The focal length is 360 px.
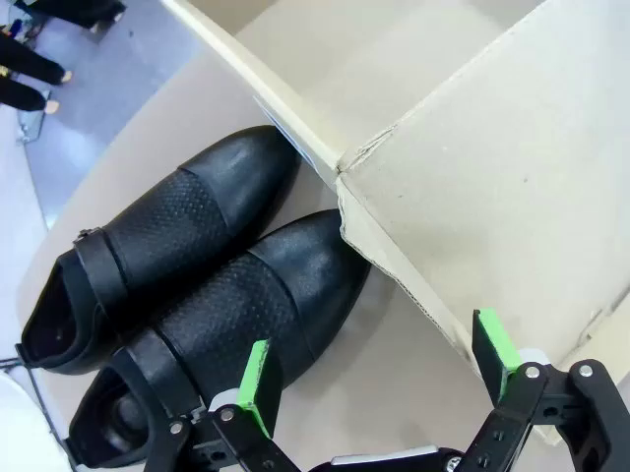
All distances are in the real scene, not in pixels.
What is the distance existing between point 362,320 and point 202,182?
0.15 metres

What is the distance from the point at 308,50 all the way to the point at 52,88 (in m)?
2.43

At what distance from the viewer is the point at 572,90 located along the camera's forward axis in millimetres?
129

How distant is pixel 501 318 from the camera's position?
166mm

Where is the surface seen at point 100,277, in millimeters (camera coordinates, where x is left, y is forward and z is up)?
(135, 196, -23)

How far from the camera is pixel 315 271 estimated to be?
220 millimetres

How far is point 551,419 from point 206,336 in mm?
182

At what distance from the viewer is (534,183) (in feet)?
0.47

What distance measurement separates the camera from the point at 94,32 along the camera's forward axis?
1670 millimetres

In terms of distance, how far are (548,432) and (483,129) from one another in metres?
0.19

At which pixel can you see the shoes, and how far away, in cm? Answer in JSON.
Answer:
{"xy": [188, 295], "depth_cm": 21.8}

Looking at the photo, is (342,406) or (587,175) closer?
(587,175)

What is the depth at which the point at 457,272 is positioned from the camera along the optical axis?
15.0 centimetres

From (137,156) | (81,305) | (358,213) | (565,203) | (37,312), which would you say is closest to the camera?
(358,213)

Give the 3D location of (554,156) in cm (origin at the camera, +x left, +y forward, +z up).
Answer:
(-11.3, 14.0, 4.0)

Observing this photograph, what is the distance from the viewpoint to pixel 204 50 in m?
0.30

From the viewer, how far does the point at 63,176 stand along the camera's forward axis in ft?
5.21
